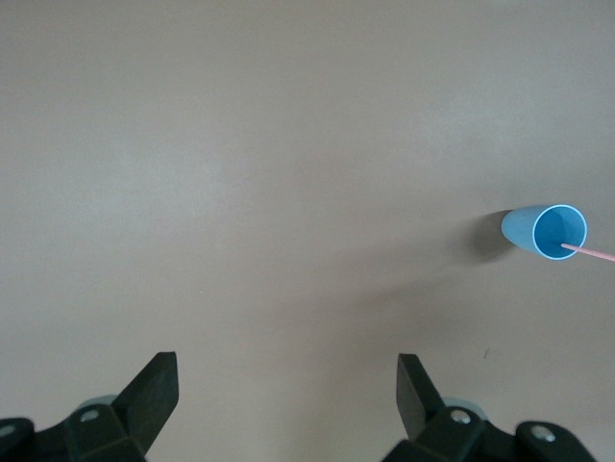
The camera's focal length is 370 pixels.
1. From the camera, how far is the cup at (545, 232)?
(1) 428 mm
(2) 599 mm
2
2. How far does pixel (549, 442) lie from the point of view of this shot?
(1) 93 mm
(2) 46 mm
1
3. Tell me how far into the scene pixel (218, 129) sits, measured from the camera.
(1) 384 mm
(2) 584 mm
2
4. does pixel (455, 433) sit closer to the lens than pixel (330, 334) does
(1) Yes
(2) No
1
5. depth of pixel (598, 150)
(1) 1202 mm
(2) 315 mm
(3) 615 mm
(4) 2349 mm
3
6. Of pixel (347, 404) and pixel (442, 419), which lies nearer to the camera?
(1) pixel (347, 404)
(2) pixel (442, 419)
2
